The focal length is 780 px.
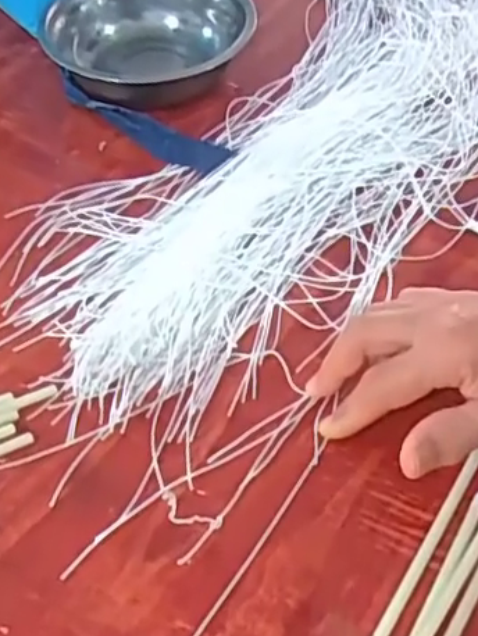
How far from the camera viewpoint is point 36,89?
61.0cm

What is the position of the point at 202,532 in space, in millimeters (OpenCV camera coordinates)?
(-18, 103, 383)

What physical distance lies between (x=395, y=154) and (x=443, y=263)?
3.55 inches

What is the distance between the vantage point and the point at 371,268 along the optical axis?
47.8 cm

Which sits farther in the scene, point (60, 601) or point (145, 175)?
point (145, 175)

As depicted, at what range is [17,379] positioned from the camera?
17.21 inches

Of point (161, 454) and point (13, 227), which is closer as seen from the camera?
point (161, 454)

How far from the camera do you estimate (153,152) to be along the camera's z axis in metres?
0.559

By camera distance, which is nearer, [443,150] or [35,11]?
[443,150]

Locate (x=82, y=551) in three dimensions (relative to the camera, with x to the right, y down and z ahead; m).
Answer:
(-0.075, 0.111, 0.378)

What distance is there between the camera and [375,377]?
390mm

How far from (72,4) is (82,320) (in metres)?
0.290

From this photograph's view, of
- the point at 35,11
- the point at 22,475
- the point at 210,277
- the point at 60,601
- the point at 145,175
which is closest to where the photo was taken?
the point at 60,601

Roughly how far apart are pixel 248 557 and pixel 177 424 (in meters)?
0.079

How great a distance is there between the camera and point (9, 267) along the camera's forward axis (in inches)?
19.23

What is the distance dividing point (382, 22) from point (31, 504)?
474mm

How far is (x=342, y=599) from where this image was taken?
36.8cm

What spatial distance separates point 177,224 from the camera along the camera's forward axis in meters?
0.498

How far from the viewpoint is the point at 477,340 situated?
36.4 centimetres

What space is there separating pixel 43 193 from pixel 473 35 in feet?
1.199

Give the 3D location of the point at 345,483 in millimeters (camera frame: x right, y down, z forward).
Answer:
(53, 83, 399)

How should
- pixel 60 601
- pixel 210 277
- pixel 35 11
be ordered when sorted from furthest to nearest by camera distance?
pixel 35 11 > pixel 210 277 > pixel 60 601

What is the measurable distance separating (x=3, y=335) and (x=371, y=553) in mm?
234
